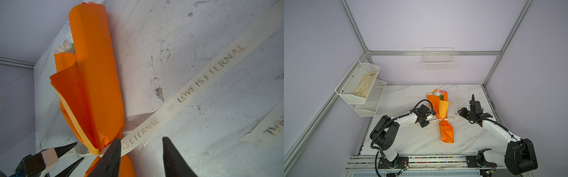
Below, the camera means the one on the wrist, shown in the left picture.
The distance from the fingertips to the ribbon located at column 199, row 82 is thirteen centimetres.
